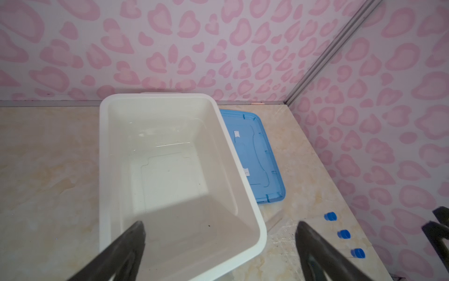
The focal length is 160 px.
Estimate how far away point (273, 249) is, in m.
0.422
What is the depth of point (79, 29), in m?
0.351
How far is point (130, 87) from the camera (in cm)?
50.1
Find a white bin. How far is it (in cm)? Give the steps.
Location: (262, 233)
Edge pixels: (99, 187), (250, 187)
Span in the image = 250 - 99 = 151 px
Actual span: about 24.1 cm
Depth = focal length * actual span / span in the image = 160 * 24.1 / 151 = 25.5 cm
